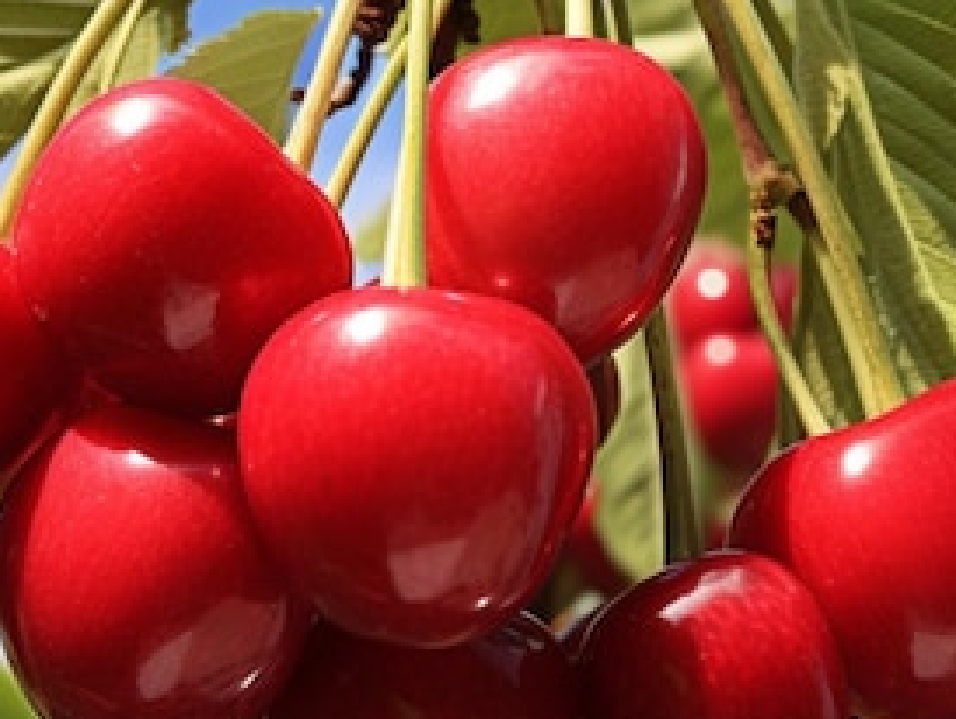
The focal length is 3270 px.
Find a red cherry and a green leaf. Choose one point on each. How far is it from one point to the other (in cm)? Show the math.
Red cherry: at (416, 458), depth ≈ 19.7 cm
Green leaf: at (919, 165), depth ≈ 24.9 cm
Difference in the image plane ≈ 4.0 cm
Depth difference = 24.9 - 19.7 = 5.2 cm
Total distance = sqrt(difference in the image plane^2 + depth difference^2) = sqrt(4.0^2 + 5.2^2) = 6.6 cm
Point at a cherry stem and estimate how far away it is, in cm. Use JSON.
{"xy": [758, 54], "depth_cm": 22.2}
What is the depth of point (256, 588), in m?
0.20
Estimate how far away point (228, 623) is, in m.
0.20
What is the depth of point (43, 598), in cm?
20.5
